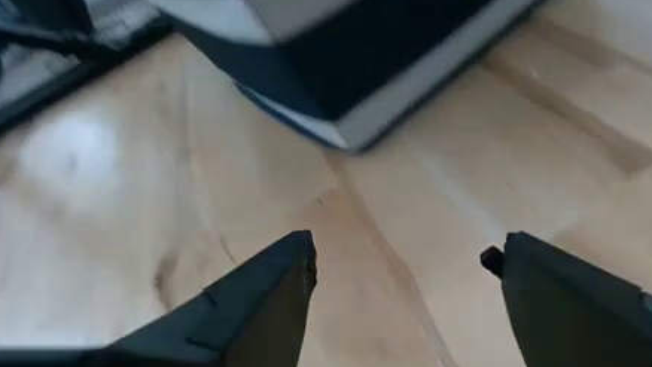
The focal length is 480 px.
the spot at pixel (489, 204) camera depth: 0.232 meters.
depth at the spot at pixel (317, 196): 0.298 meters.
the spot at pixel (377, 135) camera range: 0.295 meters.
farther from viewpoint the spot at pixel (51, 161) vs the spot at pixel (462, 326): The spot at pixel (51, 161).
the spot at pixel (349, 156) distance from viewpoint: 0.311 meters.
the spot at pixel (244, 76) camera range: 0.318 meters.
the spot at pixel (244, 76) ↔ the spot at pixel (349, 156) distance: 0.086 meters.
